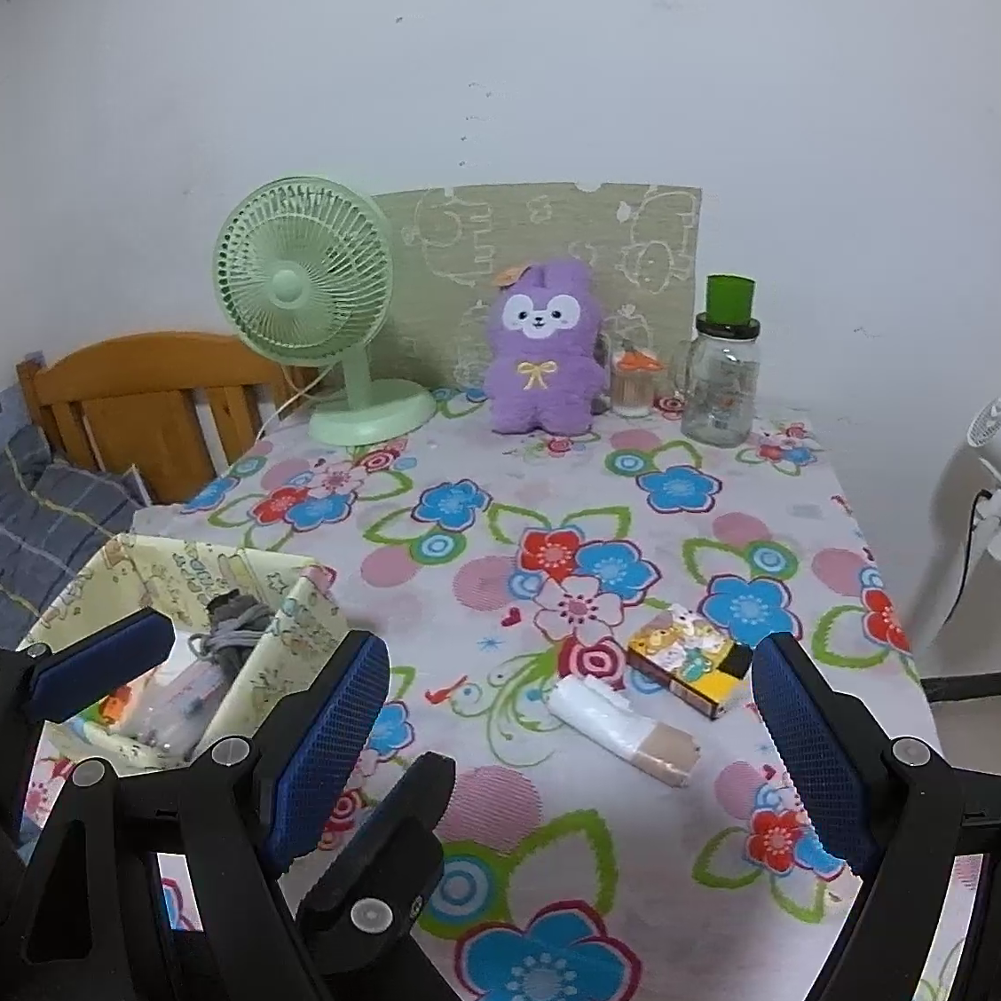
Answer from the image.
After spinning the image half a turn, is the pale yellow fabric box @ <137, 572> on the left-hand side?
No
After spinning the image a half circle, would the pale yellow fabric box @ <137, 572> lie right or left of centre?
Right
